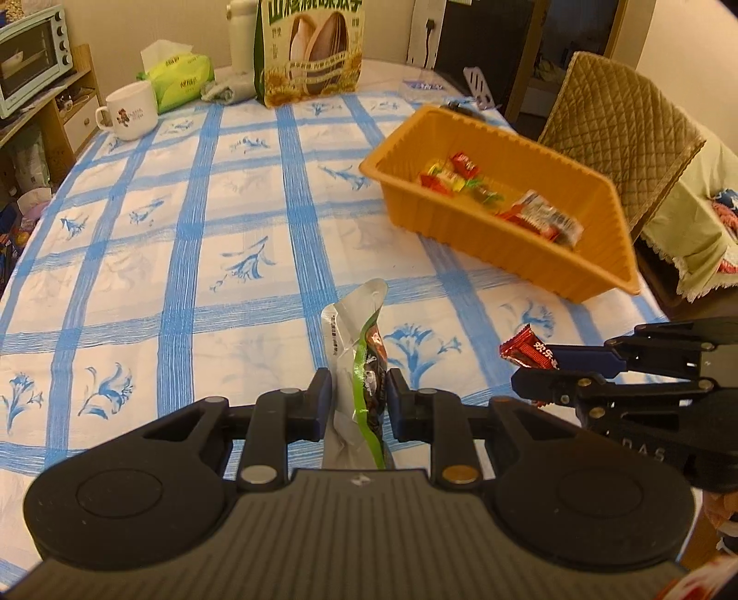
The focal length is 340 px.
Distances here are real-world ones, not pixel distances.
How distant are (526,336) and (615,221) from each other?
23.1 cm

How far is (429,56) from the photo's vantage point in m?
0.88

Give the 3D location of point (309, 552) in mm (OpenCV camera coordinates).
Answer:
(-8, 39, 41)

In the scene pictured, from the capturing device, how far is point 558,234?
336 mm

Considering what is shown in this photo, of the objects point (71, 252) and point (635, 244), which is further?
point (635, 244)

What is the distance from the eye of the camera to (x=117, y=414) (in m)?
0.20

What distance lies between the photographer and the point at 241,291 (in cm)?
27.5

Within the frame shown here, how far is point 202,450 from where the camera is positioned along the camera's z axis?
6.7 centimetres

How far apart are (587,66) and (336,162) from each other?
0.81 m

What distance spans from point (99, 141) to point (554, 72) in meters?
3.52

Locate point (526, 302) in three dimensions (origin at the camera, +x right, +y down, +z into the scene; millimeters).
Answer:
(153, 9, 293)

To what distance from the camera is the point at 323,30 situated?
440 millimetres

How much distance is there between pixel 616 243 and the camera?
0.28m

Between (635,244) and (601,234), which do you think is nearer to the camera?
(601,234)

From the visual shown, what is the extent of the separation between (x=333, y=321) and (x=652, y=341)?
17.7 centimetres

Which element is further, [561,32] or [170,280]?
[561,32]

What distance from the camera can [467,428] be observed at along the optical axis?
0.255 ft
